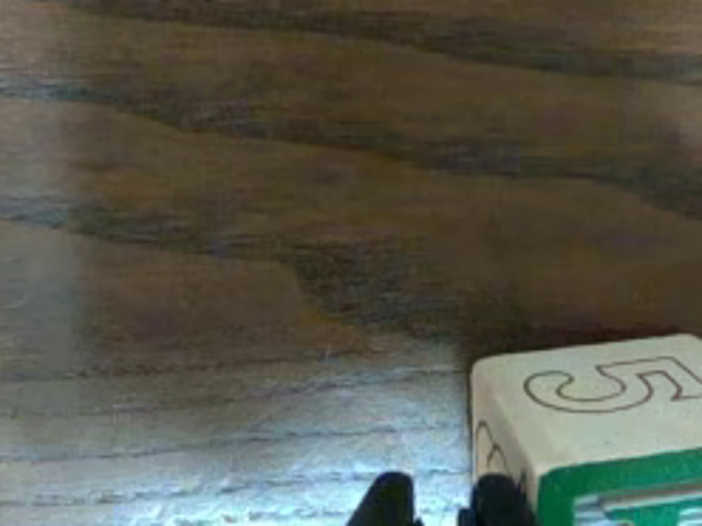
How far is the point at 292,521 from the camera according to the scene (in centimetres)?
12.1

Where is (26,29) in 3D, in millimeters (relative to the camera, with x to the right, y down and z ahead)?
(-37, -27, 107)

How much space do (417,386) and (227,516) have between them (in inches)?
1.15

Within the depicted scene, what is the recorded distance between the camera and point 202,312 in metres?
0.115

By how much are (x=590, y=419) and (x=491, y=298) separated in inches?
0.99

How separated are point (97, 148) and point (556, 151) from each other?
0.055 meters

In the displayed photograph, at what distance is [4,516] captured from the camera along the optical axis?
0.392ft

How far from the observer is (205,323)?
11.5 cm

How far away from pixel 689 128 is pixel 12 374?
89 millimetres

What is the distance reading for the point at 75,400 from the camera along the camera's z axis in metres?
0.117

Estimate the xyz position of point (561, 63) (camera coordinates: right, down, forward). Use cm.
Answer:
(2.6, -2.5, 11.0)

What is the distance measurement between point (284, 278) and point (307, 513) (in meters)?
0.031

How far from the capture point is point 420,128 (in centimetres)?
11.1

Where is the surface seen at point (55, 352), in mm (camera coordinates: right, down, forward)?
(-35, 11, 115)

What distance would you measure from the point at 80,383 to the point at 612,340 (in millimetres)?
67

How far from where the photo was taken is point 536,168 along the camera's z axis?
11.3 centimetres

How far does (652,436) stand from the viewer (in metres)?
0.090

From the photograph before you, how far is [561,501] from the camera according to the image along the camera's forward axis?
8.7cm
